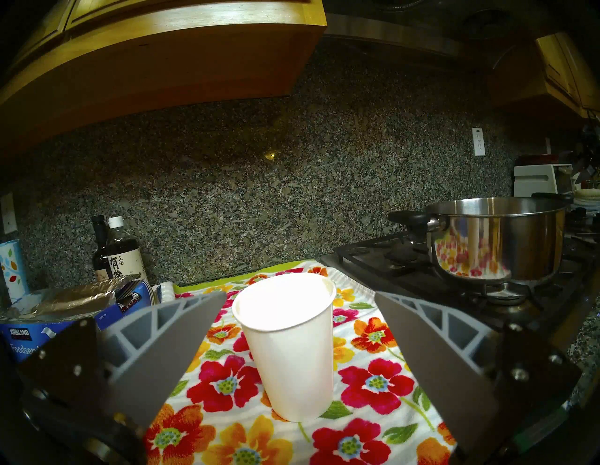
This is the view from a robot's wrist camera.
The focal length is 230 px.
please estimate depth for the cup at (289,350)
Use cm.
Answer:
15 centimetres
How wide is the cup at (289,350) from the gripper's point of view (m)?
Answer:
0.06 metres
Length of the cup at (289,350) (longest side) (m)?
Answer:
0.12 metres
